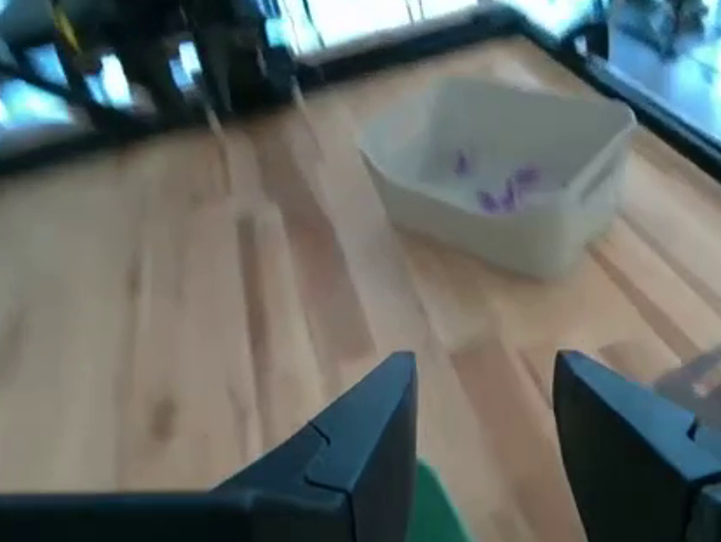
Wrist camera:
Operator: Tell me the distance from the camera to the white bin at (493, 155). Reply in plain English.
Robot: 52.7 centimeters from the camera.
Operator: Does the hand's line of travel pass the white bin at a distance of 2 centimeters or less? Answer yes or no.
Robot: No.
